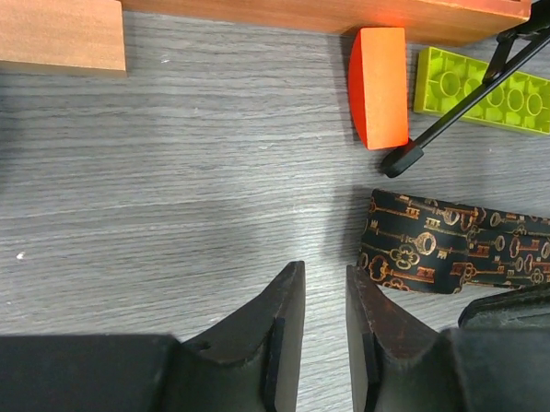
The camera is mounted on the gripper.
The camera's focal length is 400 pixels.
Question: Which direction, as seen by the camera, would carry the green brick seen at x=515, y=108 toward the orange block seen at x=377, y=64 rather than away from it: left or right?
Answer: left

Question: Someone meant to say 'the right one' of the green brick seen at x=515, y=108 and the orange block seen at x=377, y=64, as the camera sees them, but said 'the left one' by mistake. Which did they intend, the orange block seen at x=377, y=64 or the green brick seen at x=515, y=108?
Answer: the green brick

